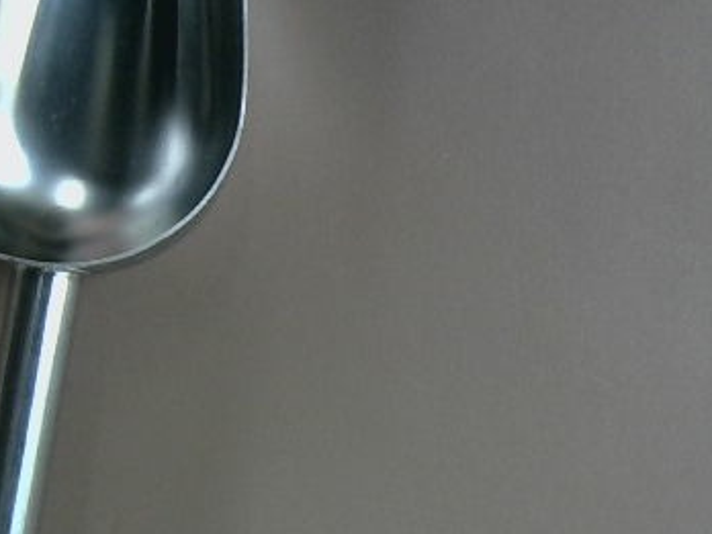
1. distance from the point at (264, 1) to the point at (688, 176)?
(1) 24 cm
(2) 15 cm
2
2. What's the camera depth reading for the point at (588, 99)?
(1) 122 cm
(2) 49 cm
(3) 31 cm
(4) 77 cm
3
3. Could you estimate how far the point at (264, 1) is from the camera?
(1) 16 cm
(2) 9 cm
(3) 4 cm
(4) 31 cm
4
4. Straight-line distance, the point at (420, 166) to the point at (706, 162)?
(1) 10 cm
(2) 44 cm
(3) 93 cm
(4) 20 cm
1
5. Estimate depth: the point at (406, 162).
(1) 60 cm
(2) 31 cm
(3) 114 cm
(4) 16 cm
2
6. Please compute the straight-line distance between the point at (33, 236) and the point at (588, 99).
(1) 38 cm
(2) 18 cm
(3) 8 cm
2
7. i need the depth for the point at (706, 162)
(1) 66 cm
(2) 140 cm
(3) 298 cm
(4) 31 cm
4
